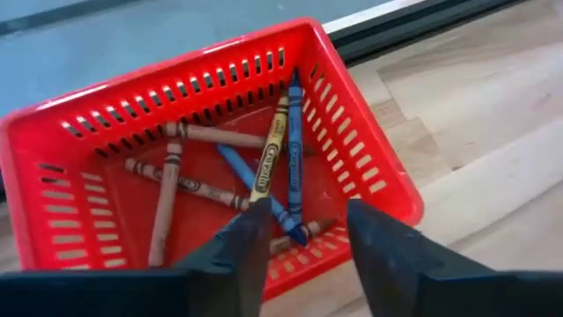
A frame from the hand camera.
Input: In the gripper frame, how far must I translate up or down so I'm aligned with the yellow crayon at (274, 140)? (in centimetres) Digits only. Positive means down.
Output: -1.0
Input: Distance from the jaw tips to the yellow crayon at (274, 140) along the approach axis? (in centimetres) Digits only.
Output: 6.2
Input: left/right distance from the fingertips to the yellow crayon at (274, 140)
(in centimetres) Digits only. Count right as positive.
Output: -1.6
